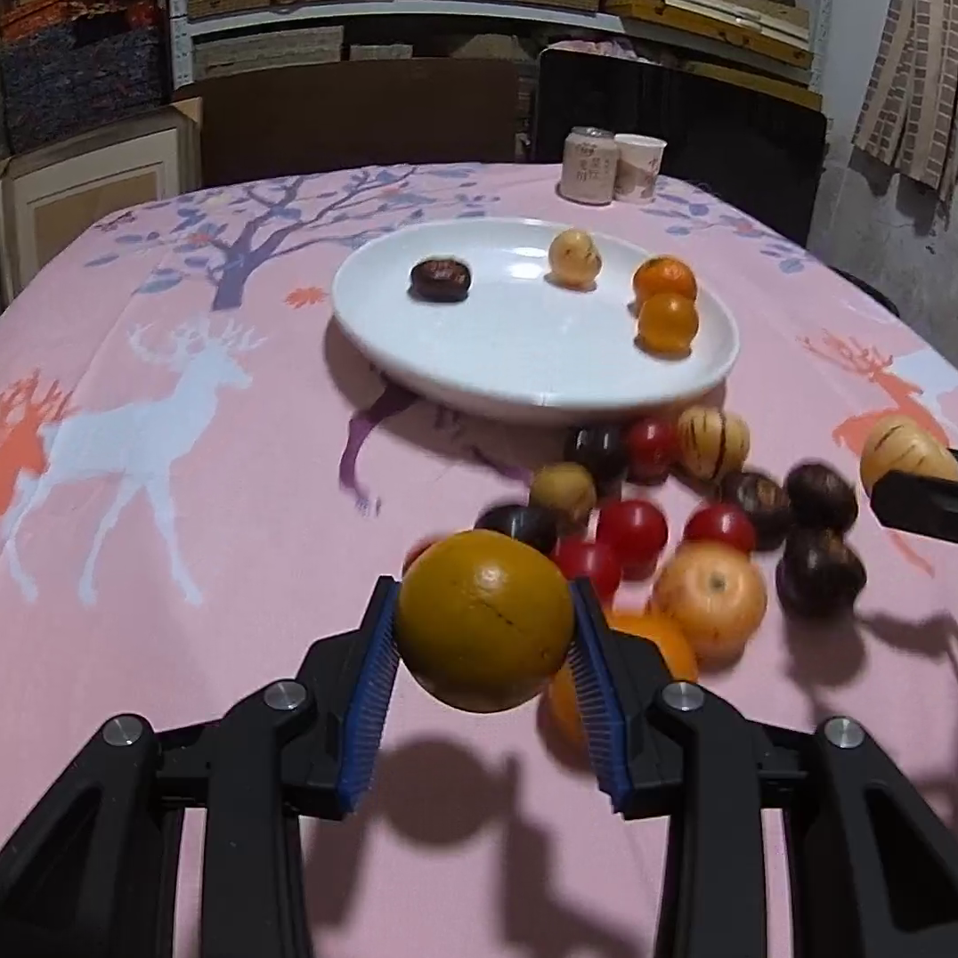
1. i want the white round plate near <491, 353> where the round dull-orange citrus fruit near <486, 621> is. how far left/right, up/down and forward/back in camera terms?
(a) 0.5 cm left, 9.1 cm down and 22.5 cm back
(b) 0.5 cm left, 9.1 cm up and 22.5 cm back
(a) 0.5 cm left, 9.1 cm down and 22.5 cm back
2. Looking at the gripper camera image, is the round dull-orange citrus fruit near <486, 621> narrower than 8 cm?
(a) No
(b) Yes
(b) Yes
